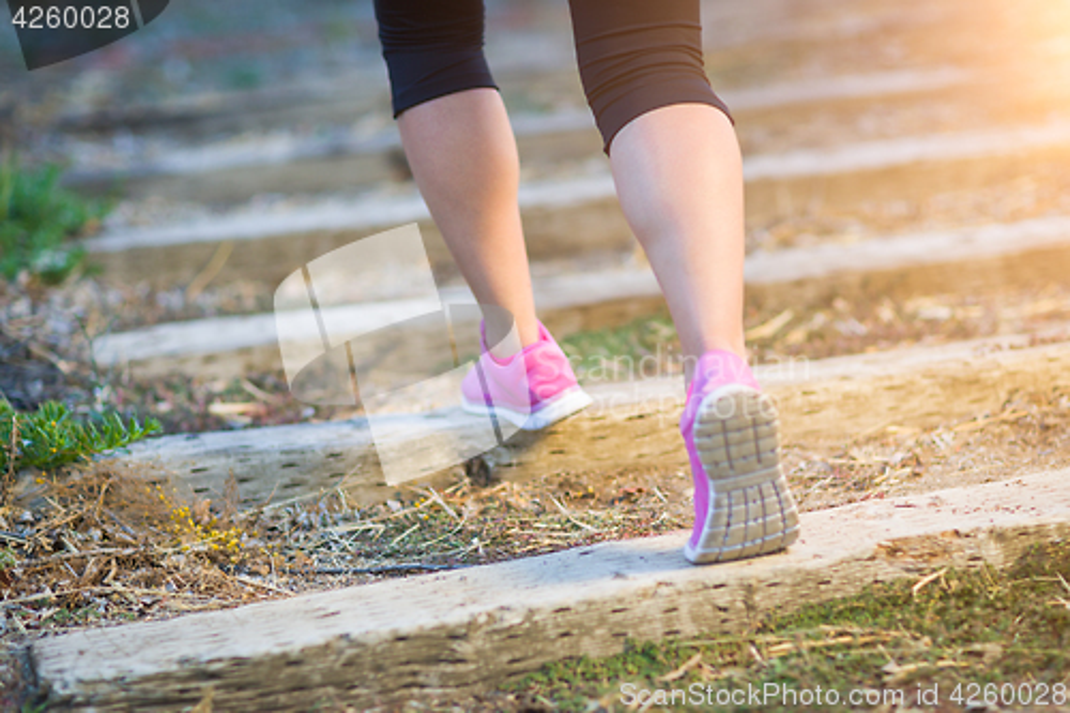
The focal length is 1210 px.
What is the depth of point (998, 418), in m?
1.596
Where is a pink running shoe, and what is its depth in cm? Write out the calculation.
Pixel: (735, 465)
Edge pixels: (720, 352), (745, 555)
Apparent size = sqrt((745 - 720)^2 + (555 - 352)^2) = 205 px
True size: about 20.0 cm
Depth = focal length * true size / apparent size = 1210 * 20.0 / 205 = 118.0 cm
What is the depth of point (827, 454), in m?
1.574
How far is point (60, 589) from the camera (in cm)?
131.6
